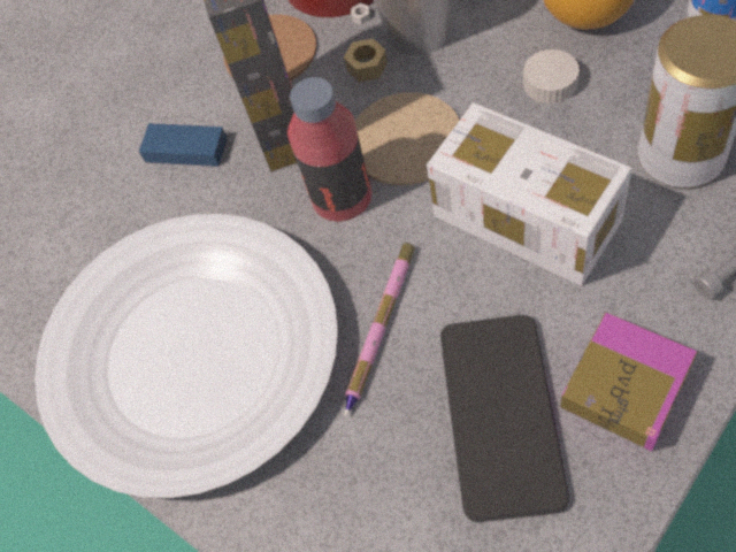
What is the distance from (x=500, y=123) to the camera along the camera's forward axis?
65.7 centimetres

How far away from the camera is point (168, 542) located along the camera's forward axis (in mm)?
1228

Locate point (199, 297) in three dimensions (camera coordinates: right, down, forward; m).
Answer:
(-0.132, 0.017, 0.698)

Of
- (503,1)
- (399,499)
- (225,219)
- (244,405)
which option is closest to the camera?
(399,499)

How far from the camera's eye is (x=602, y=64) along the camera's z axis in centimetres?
76.0

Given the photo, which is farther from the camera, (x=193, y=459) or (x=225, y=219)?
(x=225, y=219)

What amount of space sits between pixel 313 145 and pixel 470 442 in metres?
0.24

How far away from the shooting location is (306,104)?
619mm

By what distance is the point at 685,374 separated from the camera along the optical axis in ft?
1.94

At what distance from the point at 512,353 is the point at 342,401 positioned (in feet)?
0.41

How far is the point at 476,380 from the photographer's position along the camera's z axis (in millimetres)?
626

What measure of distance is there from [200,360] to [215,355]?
0.46 inches

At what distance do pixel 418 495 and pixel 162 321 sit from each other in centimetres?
24.1

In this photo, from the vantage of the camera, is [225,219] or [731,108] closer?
[731,108]

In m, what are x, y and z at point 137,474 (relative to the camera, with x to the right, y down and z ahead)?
(-0.160, 0.137, 0.618)

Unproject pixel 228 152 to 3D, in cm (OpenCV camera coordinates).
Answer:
(-12.1, -10.7, 77.1)

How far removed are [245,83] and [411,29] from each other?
0.578 feet

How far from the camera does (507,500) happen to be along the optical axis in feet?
1.91

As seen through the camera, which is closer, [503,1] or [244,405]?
[244,405]

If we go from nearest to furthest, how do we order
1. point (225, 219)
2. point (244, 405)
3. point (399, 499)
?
point (399, 499), point (244, 405), point (225, 219)

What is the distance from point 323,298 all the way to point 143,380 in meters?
0.15

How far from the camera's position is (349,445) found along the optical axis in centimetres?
62.5

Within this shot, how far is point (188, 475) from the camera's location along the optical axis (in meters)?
0.61
